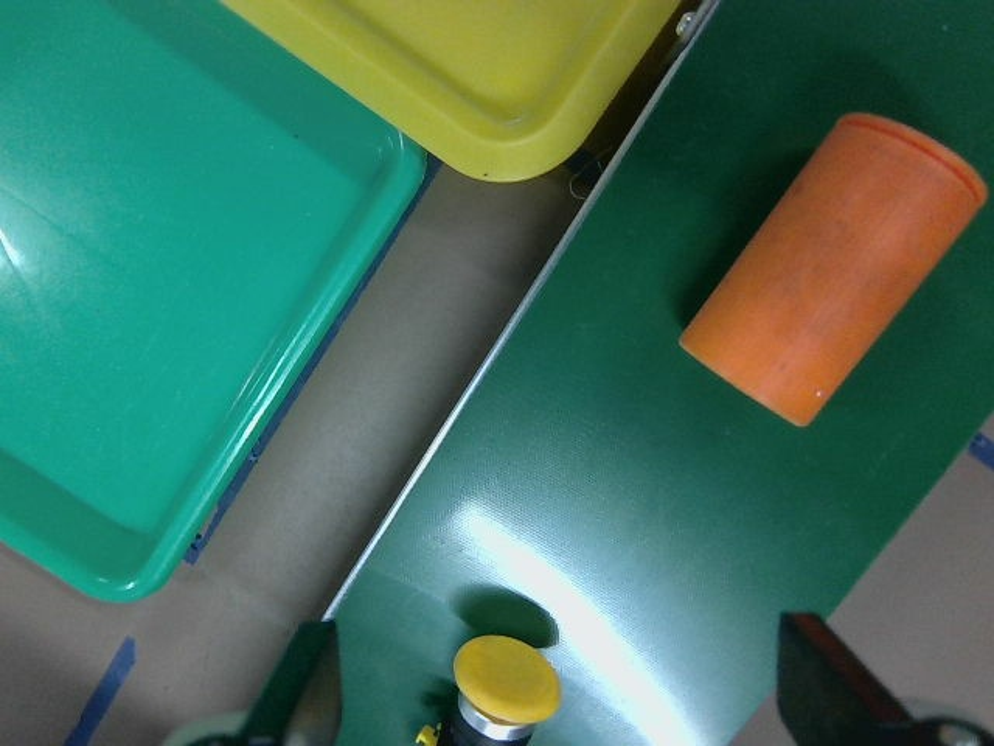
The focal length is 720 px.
If columns are counted from the image's left edge, is the yellow button at pixel (x=505, y=676)'s column number minus the orange cylinder at pixel (x=881, y=201)'s negative or positive?
Answer:
negative
After turning this image 90 degrees to the left, is the green tray at pixel (x=202, y=201) in the top or bottom half?
Answer:
bottom
